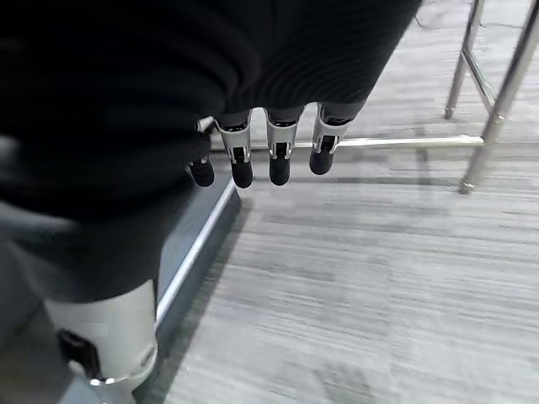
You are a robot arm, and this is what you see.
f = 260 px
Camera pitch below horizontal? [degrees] 43
